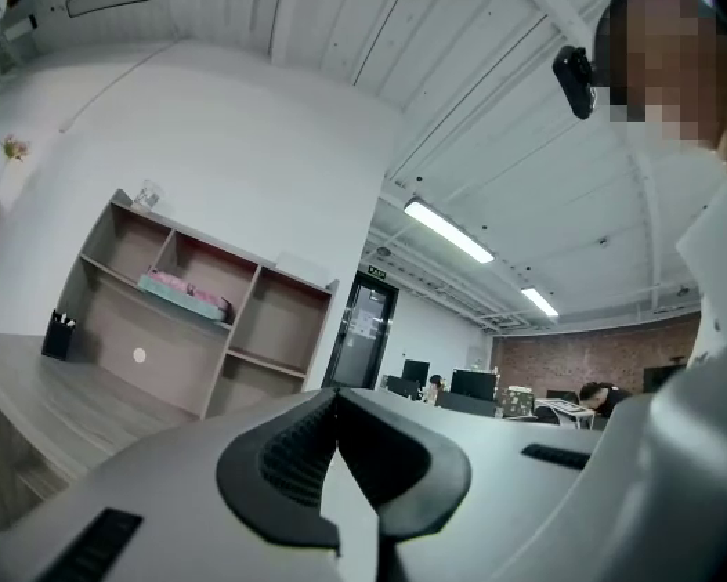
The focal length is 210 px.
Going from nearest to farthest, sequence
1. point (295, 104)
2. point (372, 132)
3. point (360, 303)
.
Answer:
point (295, 104), point (372, 132), point (360, 303)

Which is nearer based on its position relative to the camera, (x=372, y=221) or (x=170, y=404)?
(x=170, y=404)

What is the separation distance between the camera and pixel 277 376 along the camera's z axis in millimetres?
637

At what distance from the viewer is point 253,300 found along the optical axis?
0.65 meters

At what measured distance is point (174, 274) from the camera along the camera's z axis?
53.1 cm

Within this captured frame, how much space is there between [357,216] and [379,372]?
3134mm

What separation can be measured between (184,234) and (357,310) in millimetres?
3278

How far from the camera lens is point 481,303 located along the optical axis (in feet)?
12.52

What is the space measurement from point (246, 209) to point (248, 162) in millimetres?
241

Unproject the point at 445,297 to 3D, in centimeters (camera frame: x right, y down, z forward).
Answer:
(163.2, 13.7, 406.5)

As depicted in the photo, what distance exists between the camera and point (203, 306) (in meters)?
0.43

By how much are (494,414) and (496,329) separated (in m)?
3.44

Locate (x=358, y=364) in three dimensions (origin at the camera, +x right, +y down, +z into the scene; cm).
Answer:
(-6.7, 126.1, 348.1)

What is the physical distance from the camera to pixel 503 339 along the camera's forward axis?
4.59 metres

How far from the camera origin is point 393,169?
1867mm

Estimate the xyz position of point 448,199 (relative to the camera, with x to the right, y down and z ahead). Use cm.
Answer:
(84.0, -87.6, 189.4)

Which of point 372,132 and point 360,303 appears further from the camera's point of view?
point 360,303

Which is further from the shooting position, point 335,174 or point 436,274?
point 436,274

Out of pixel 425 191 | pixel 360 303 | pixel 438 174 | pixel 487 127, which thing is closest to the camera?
pixel 487 127

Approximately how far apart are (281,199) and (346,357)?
305.9 cm

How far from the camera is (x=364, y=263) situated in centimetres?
333.1

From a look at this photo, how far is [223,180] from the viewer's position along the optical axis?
65.1 cm

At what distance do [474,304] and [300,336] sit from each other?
13.952 ft
